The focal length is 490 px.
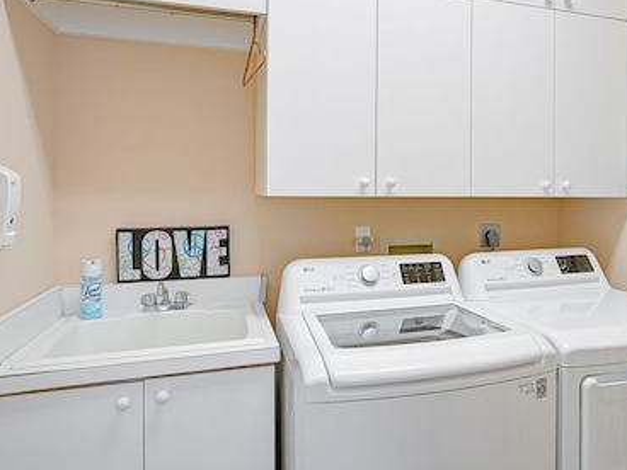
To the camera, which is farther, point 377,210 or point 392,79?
point 377,210

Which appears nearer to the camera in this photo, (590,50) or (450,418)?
(450,418)

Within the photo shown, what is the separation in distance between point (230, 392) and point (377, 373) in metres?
0.46

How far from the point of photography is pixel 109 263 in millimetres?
1939

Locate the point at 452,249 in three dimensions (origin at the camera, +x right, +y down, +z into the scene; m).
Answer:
(0.65, 0.06, 2.19)

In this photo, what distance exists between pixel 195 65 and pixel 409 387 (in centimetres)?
144

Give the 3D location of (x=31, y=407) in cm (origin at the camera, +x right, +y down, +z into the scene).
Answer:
(-68, 42, 135)

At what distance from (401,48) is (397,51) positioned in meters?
0.02

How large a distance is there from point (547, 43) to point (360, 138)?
85cm

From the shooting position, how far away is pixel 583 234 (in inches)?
84.4

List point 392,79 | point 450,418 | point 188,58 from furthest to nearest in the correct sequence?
point 188,58, point 392,79, point 450,418

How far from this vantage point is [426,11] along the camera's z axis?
5.33 ft

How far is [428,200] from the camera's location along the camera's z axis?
214 centimetres

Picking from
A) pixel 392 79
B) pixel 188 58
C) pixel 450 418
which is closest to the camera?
pixel 450 418

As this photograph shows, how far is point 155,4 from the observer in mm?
1566

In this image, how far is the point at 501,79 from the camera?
1702mm

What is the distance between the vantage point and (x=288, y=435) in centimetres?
141

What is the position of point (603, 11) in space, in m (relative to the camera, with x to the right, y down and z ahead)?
(1.17, -0.90, 1.75)

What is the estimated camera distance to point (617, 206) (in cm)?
193

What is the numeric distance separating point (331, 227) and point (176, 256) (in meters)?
0.62

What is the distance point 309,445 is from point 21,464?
2.34ft

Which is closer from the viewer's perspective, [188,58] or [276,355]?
[276,355]

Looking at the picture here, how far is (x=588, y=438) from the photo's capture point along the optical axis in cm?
130
